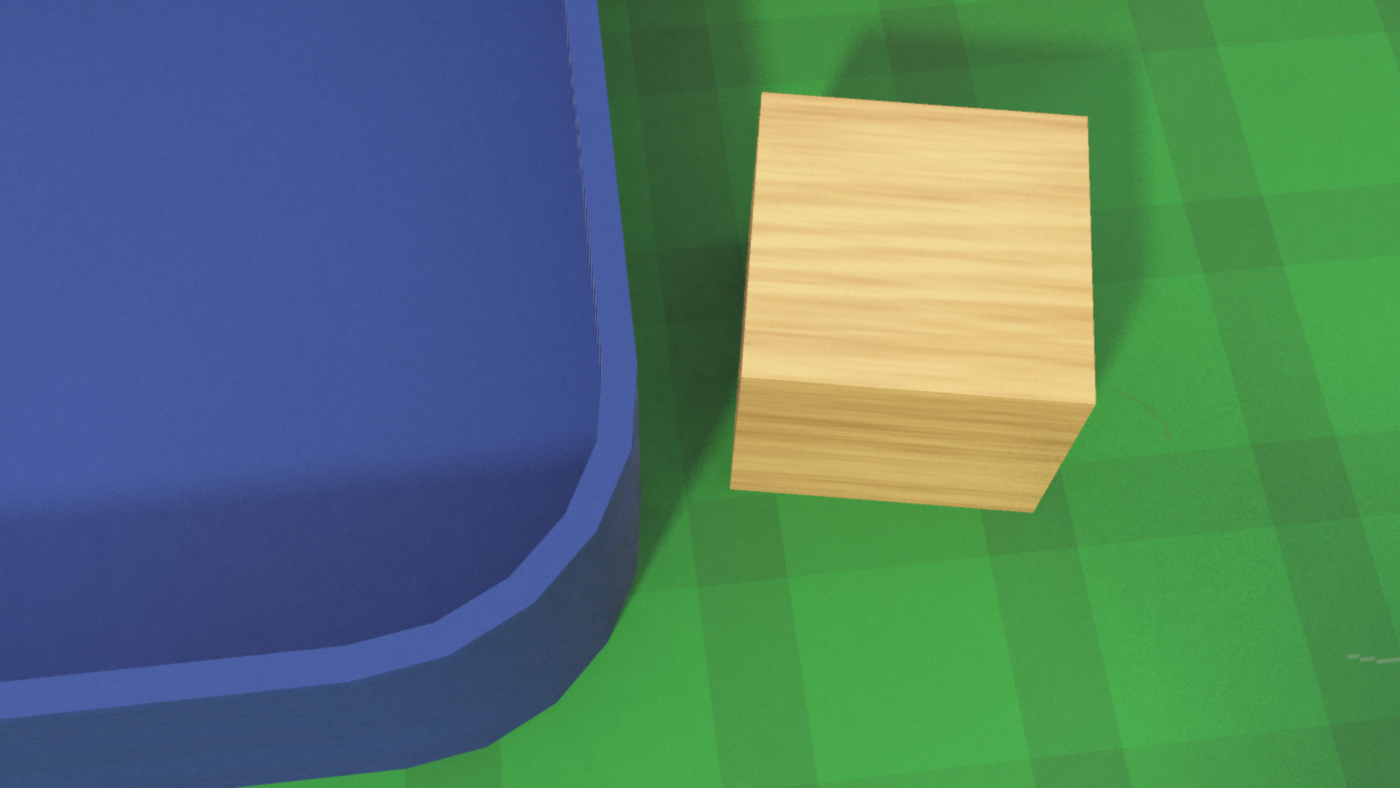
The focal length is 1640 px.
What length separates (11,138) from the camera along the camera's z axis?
0.274 meters

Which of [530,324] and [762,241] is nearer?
[762,241]

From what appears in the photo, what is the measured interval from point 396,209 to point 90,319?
5.1 cm

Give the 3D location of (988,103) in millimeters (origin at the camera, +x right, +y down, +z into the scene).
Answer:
(50, -51, 285)

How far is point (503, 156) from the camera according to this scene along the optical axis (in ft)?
0.902

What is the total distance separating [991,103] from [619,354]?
0.351 ft

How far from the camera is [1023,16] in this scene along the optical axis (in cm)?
29.3

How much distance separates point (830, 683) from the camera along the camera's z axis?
24.1cm

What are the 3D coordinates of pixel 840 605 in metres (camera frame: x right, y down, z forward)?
(0.021, 0.032, 0.246)

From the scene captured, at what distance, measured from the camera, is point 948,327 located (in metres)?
0.221

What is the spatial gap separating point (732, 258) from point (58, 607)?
117 mm

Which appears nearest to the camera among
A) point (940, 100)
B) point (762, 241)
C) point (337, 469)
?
point (762, 241)

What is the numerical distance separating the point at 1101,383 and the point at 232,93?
15.3 cm

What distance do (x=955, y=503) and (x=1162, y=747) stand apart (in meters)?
0.047

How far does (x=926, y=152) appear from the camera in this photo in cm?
23.3

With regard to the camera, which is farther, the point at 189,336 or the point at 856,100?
the point at 189,336

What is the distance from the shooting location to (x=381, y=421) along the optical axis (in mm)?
254

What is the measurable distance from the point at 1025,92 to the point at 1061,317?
7.8cm

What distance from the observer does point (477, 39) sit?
0.285 m

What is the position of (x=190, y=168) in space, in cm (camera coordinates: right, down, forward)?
(-8.5, -3.8, 27.3)

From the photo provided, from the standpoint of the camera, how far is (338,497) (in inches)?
9.79

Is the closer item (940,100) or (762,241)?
(762,241)

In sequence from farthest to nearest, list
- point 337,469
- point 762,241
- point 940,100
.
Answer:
point 940,100 → point 337,469 → point 762,241
